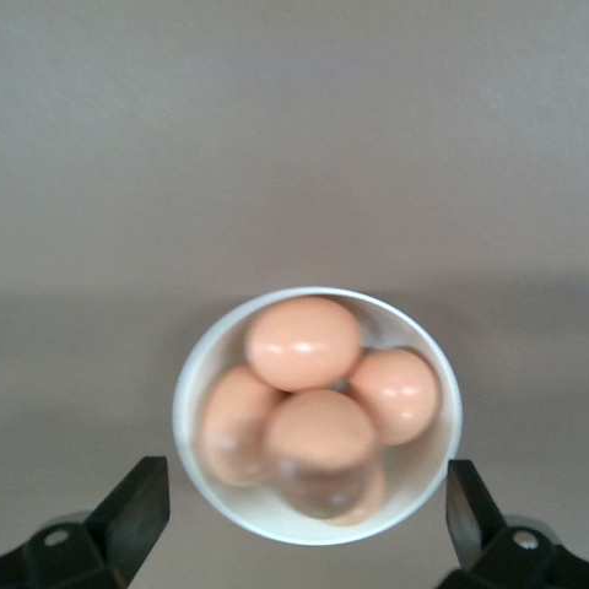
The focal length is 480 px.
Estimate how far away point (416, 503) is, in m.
0.203
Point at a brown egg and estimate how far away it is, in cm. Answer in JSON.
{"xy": [303, 344], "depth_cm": 19.2}
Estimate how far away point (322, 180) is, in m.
0.220
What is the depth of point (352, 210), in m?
0.224
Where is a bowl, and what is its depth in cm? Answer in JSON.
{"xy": [415, 465], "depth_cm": 21.1}
